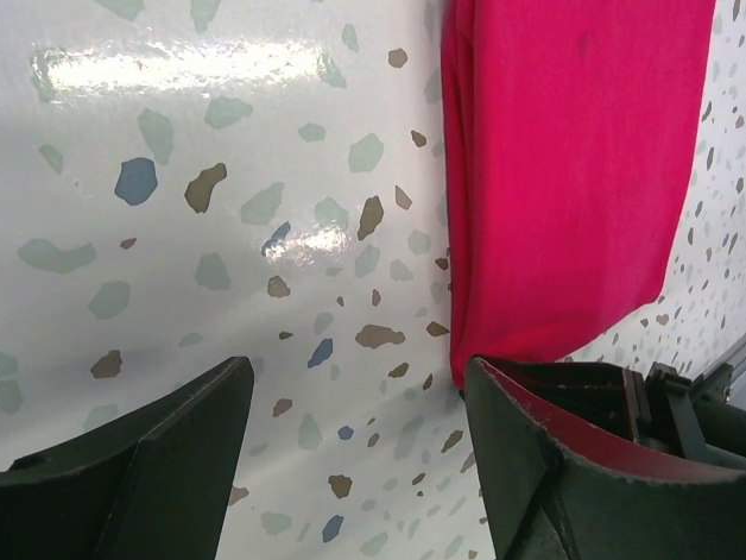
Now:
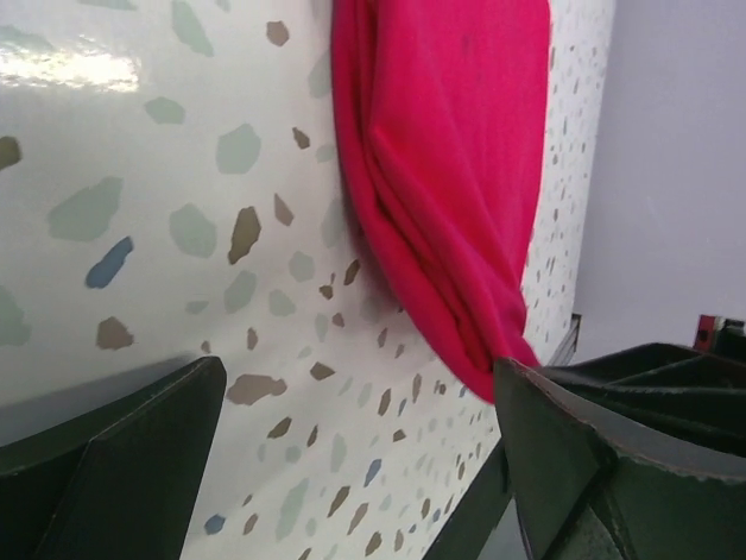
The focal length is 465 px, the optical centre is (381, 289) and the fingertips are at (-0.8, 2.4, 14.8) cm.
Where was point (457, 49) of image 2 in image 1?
[571, 51]
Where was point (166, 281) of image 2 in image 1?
[312, 252]
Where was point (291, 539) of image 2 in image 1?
[408, 461]
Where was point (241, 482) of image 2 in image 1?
[366, 406]
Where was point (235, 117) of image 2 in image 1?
[363, 129]
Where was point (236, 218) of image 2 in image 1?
[364, 205]
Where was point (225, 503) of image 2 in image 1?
[353, 419]
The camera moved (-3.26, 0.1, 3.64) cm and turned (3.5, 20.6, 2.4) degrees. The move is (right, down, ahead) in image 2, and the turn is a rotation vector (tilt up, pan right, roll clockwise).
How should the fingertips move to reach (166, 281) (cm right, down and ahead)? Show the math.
Same point in image 1: (312, 252)
Lens distortion: small
Corrected for the turn = (312, 252) rotated by (-3.5, -20.6, -2.4) degrees = (122, 285)
Parallax in x = 122 − 166 = -44 px
Pixels from centre = 122 − 381 = -259 px
Depth = (focal length × move right − pixels from centre × move ahead) / parallax = (465 × (-3.26) − (-259) × 3.64) / (-44) = (-1515.9 − (-942.76)) / (-44) = -573.14 / (-44) = 13.0 cm
Right of the camera = (x − centre x) × depth / focal length = (166 − 381) × 13.0 / 465 = -6.0 cm
Down from the camera = (y − centre y) × depth / focal length = (281 − 289) × 13.0 / 465 = -0.2 cm
Offset = (right, down, depth) − fingertips = (-6.0, -0.2, 13.0) − (-0.8, 2.4, 14.8) = (-5.2, -2.6, -1.8) cm
If I closed now, would that point be between the fingertips? no
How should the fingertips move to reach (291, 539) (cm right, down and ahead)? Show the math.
Same point in image 1: (408, 461)
Lens distortion: small
Corrected for the turn = (408, 461) rotated by (-3.5, -20.6, -2.4) degrees = (243, 505)
Parallax in x = 243 − 291 = -48 px
Pixels from centre = 243 − 381 = -138 px
Depth = (focal length × move right − pixels from centre × move ahead) / parallax = (465 × (-3.26) − (-138) × 3.64) / (-48) = (-1515.9 − (-502.32)) / (-48) = -1013.58 / (-48) = 21.1 cm
Right of the camera = (x − centre x) × depth / focal length = (291 − 381) × 21.1 / 465 = -4.1 cm
Down from the camera = (y − centre y) × depth / focal length = (539 − 289) × 21.1 / 465 = 11.3 cm
Offset = (right, down, depth) − fingertips = (-4.1, 11.3, 21.1) − (-0.8, 2.4, 14.8) = (-3.3, 8.9, 6.3) cm
If I closed now, would that point be between the fingertips? no
